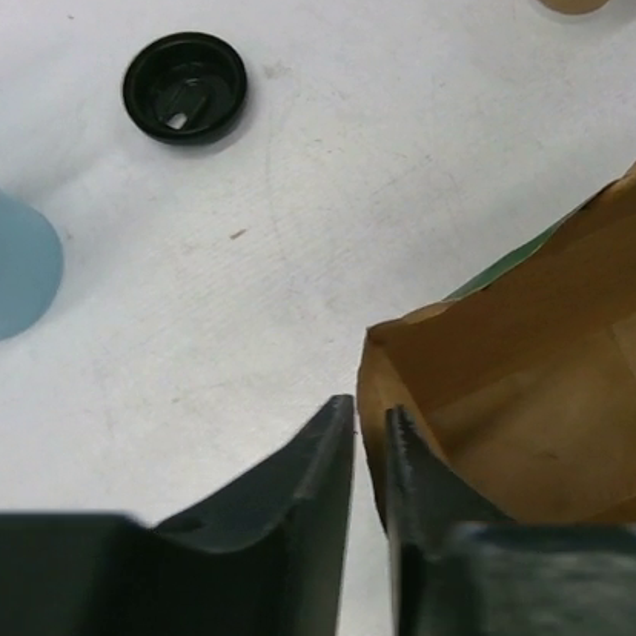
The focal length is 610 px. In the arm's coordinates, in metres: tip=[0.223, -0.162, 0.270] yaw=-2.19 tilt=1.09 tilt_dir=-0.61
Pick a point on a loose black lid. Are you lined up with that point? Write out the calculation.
Loose black lid: at (185, 86)
Where the gripper would land, going straight down: (391, 447)
Gap right in the picture ≈ -0.154 m
Gap up in the picture ≈ 0.260 m
Picture right, in the arm's axes = (cos(yaw), sin(yaw)) = (cos(-2.19), sin(-2.19)) = (-0.580, -0.814)
Picture up, in the arm's axes = (-sin(yaw), cos(yaw)) = (0.814, -0.580)
Move = gap right · picture right + gap up · picture up = -0.154 · (-0.580, -0.814) + 0.260 · (0.814, -0.580) = (0.301, -0.025) m
Target = tip + move = (0.223, -0.162) + (0.301, -0.025) = (0.524, -0.187) m
Distance to move = √(0.301² + (-0.025)²) = 0.302 m
Lined up (within 0.02 m)? 0.302 ≥ 0.02, so no
